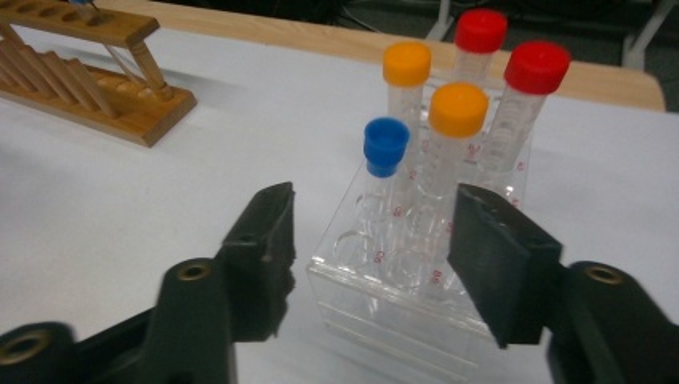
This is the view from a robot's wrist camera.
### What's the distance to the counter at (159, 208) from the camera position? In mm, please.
265 mm from the camera.

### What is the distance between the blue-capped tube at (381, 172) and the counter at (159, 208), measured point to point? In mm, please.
It's about 199 mm.

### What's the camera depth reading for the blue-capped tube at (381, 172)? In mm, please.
The depth is 140 mm.

